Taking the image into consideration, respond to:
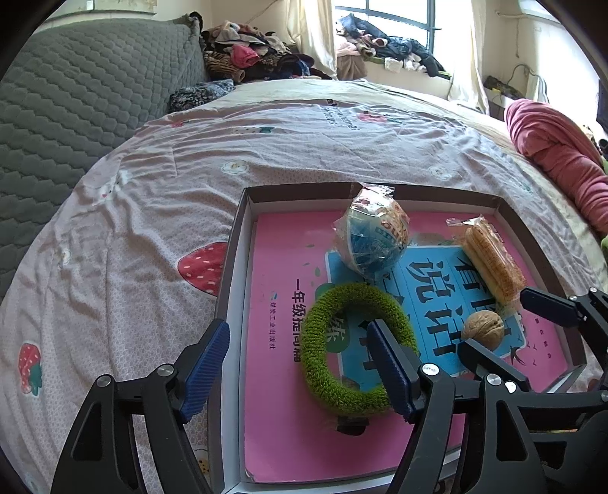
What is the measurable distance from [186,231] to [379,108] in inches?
22.71

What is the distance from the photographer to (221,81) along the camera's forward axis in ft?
2.897

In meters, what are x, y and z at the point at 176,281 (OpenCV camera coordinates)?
(-0.101, 0.017, 0.172)

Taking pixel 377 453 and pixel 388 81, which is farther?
pixel 388 81

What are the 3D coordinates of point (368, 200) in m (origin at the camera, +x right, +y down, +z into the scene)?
(0.047, -0.042, 0.156)

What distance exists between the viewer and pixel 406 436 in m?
0.099

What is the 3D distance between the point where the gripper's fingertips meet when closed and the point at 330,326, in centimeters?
3.0

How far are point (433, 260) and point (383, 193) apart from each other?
0.075 meters

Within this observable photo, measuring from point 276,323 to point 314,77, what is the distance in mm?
1756

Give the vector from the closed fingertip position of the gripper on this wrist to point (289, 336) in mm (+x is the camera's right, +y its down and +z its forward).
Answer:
(-7, 14, 15)

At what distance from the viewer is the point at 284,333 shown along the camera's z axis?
0.480 ft

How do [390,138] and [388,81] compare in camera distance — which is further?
[388,81]

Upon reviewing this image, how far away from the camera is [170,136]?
0.383 metres

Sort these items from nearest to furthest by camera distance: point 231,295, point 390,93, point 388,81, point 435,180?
point 231,295, point 435,180, point 390,93, point 388,81

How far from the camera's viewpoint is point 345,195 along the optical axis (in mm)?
211

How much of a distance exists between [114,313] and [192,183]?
181 mm

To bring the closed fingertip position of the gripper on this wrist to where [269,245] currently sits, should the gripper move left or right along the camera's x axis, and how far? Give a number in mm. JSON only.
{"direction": "left", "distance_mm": 25}

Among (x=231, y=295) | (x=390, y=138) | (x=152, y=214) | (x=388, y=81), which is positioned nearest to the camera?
(x=231, y=295)

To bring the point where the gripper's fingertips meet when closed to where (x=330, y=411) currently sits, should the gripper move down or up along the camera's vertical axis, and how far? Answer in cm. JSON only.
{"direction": "down", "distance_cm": 5.1}

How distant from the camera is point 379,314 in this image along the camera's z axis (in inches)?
5.29

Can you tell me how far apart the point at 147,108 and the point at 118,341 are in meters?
0.849

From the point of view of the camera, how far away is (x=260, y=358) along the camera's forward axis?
0.442 ft

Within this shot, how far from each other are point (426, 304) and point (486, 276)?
6.9 cm

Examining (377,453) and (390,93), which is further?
(390,93)

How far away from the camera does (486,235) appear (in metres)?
0.160

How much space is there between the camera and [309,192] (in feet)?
0.682

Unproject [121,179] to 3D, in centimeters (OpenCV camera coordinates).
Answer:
(-29.6, -13.3, 28.7)
